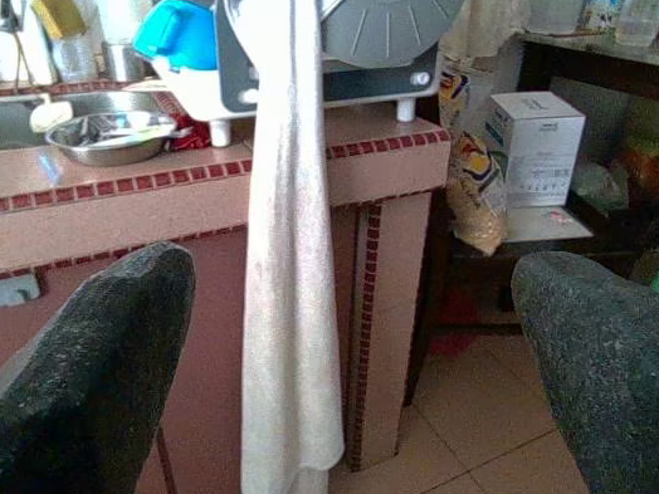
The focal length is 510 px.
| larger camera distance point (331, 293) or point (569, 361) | point (331, 293) |
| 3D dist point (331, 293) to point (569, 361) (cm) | 57.0 |
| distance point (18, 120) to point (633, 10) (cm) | 126.9 |
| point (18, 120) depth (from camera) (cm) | 80.8 |
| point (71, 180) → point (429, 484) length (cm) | 83.8 |
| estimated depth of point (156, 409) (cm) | 8.3 |
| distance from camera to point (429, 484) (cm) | 98.7 |
